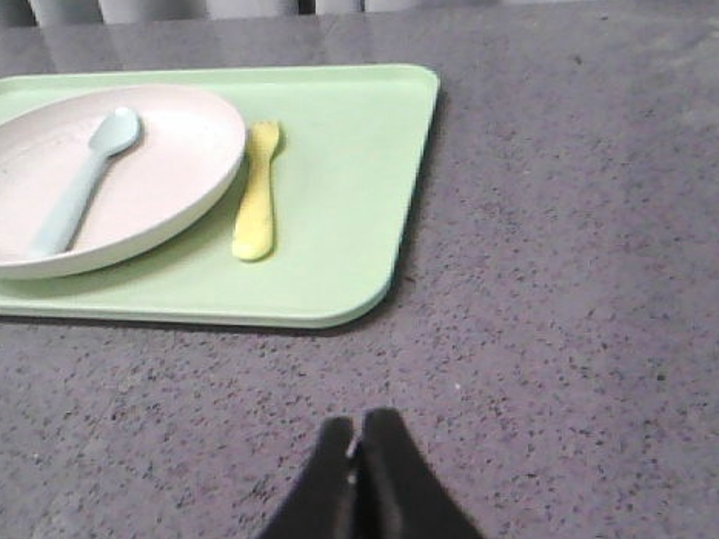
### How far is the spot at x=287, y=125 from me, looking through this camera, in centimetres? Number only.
52.0

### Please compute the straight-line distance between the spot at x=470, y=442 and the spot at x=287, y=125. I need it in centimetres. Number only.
29.2

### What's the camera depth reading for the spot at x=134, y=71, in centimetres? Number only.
59.6

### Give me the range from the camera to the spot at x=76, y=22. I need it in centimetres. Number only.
76.2

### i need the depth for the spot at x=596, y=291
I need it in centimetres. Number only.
35.8

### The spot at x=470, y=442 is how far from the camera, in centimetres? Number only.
30.0

